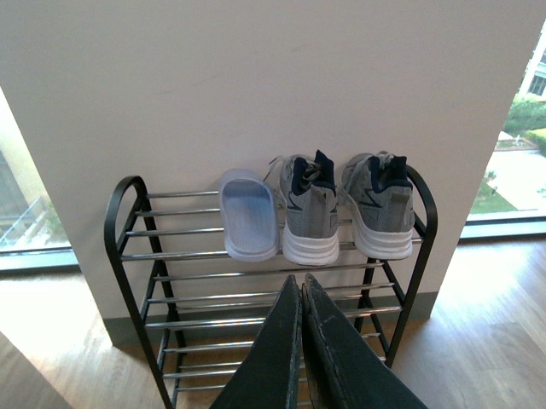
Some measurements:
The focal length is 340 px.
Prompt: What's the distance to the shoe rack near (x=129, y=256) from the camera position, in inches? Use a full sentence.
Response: The shoe rack near (x=129, y=256) is at a depth of 19.8 in.

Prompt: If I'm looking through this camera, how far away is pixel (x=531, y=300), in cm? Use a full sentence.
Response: Looking through the camera, pixel (x=531, y=300) is about 112.0 cm away.

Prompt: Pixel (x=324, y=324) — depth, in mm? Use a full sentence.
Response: Pixel (x=324, y=324) sits 76 mm from the camera.

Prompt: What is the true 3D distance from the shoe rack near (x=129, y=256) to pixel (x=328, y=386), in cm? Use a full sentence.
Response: A string stretched from the shoe rack near (x=129, y=256) to pixel (x=328, y=386) would measure 49.1 cm.

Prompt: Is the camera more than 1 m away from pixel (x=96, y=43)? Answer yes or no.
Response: no

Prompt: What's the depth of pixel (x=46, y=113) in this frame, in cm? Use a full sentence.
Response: In this image, the depth of pixel (x=46, y=113) is roughly 55.9 cm.

